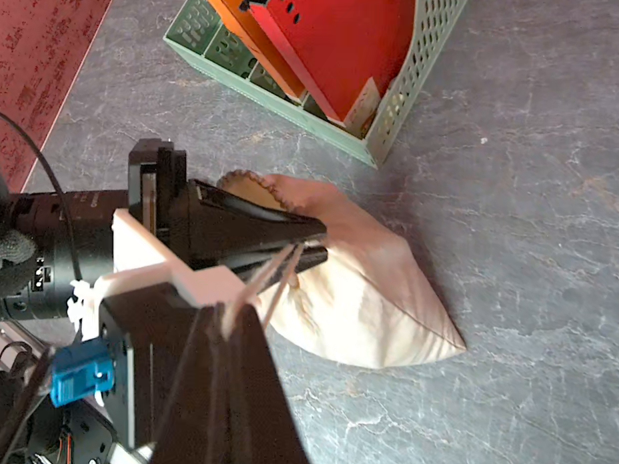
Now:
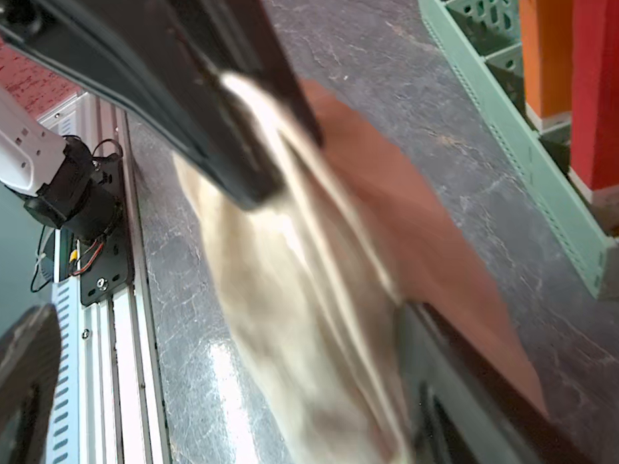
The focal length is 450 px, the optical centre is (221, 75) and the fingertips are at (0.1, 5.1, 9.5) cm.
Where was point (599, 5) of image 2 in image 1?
[291, 50]
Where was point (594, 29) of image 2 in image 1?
[295, 62]
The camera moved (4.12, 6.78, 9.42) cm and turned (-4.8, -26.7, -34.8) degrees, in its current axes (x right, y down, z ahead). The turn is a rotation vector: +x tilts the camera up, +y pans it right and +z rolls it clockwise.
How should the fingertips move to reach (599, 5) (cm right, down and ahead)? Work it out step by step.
In image 1: (291, 50)
Lens distortion: small
With the camera's turn undone = (291, 50) rotated by (4.8, 26.7, 34.8) degrees = (543, 131)
Disparity in y = 131 - 5 = 126 px
Pixels from centre = 131 - 75 = 56 px
Depth = (focal length · move down - pixels from centre · move ahead) / disparity = (450 · 6.78 - 56 · 9.42) / 126 = (3051 - 527.52) / 126 = 2523.48 / 126 = 20.0 cm
Right of the camera ≈ 16.9 cm
Down from the camera ≈ -2.9 cm
Offset = (right, down, depth) - fingertips = (16.9, -2.9, 20.0) - (0.1, 5.1, 9.5) = (16.8, -8.0, 10.5) cm
Between the fingers? no
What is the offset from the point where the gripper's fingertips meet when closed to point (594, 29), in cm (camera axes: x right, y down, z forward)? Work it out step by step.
In image 1: (295, 62)
Lens distortion: small
With the camera's turn undone = (295, 62) rotated by (4.8, 26.7, 34.8) degrees = (538, 145)
Disparity in y = 145 - 29 = 116 px
Pixels from centre = 145 - 75 = 70 px
Depth = (focal length · move down - pixels from centre · move ahead) / disparity = (450 · 6.78 - 70 · 9.42) / 116 = (3051 - 659.4) / 116 = 2391.6 / 116 = 20.6 cm
Right of the camera ≈ 17.2 cm
Down from the camera ≈ -2.0 cm
Offset = (right, down, depth) - fingertips = (17.2, -2.0, 20.6) - (0.1, 5.1, 9.5) = (17.1, -7.1, 11.1) cm
Between the fingers? no
